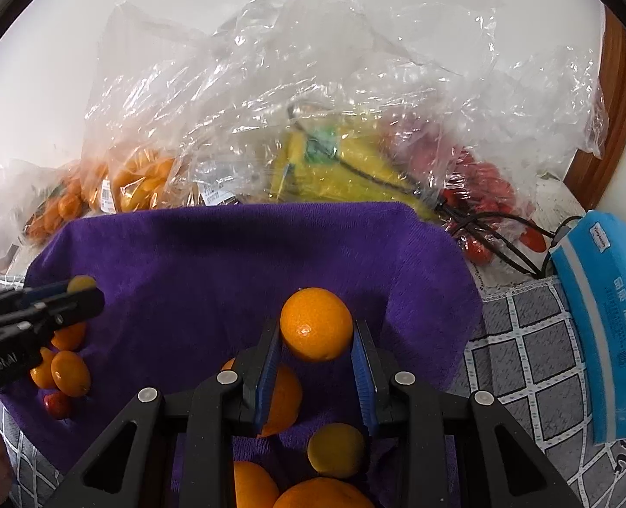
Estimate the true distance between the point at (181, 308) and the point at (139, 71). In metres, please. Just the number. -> 0.227
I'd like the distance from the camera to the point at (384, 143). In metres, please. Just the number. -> 0.162
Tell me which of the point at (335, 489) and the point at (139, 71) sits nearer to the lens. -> point at (335, 489)
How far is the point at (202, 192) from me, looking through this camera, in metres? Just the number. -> 0.199
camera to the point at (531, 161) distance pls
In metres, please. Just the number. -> 0.194
